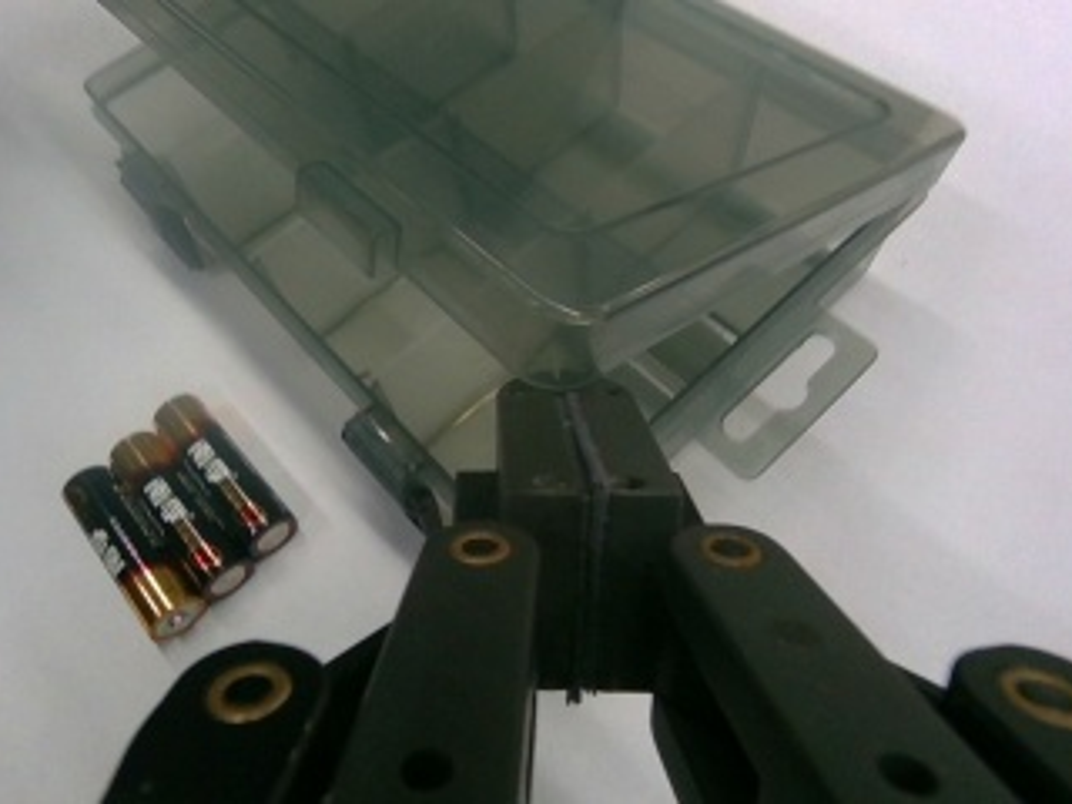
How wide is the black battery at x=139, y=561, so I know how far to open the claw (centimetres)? 1.4 cm
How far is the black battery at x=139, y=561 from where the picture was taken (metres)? 0.173 m
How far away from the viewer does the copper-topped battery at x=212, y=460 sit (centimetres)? 18.3 cm
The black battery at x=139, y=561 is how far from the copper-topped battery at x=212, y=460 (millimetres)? 29 mm
